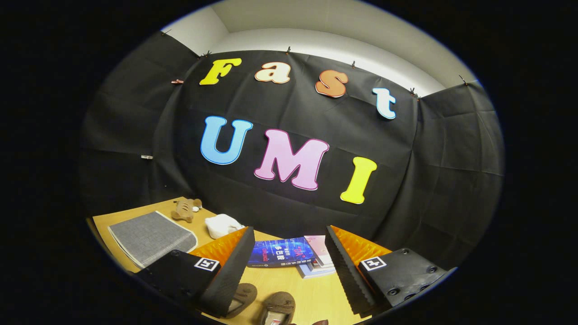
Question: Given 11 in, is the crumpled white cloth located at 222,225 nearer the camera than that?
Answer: No.

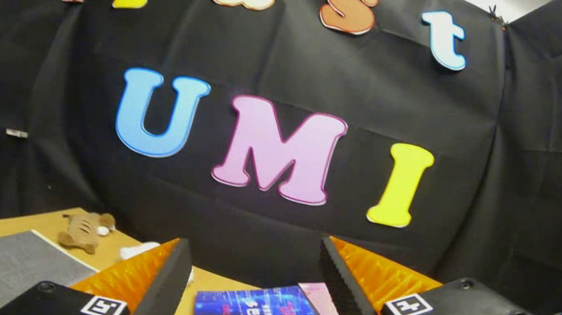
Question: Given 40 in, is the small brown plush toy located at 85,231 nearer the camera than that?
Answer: Yes.

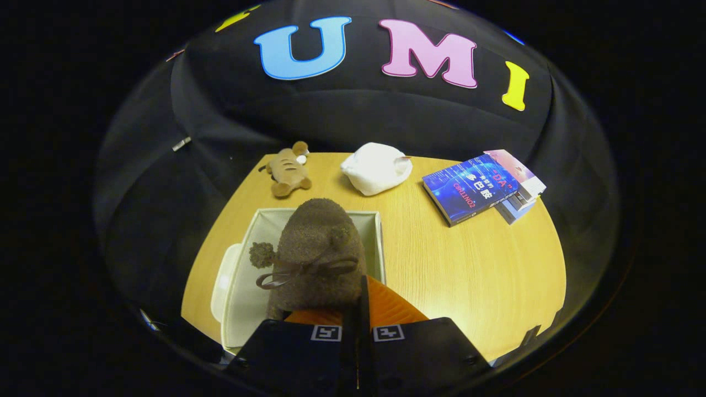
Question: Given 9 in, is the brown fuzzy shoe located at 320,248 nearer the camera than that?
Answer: Yes.

